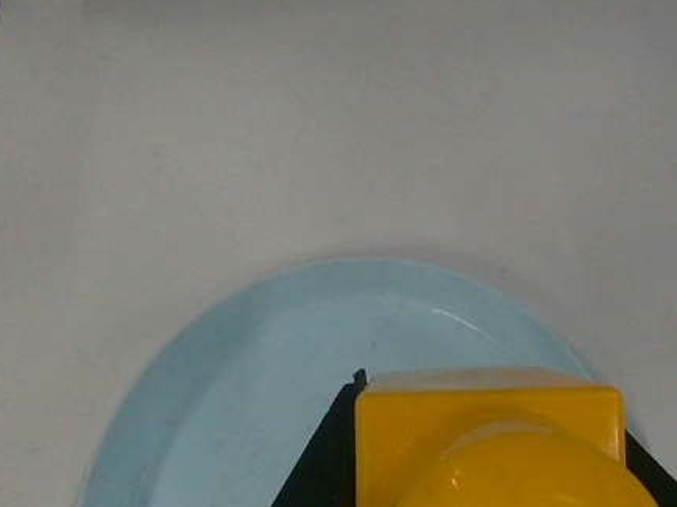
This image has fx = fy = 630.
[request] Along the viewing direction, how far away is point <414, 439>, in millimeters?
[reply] Depth: 71 mm.
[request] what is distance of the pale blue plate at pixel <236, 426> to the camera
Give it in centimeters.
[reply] Roughly 23.2 cm.
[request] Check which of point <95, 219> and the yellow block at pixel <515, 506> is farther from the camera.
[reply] Point <95, 219>, I'd say.
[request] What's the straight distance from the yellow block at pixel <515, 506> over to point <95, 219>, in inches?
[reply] Best guess: 10.7 in.
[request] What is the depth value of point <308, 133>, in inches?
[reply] 12.2 in.
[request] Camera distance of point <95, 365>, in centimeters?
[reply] It's roughly 25.5 cm from the lens.
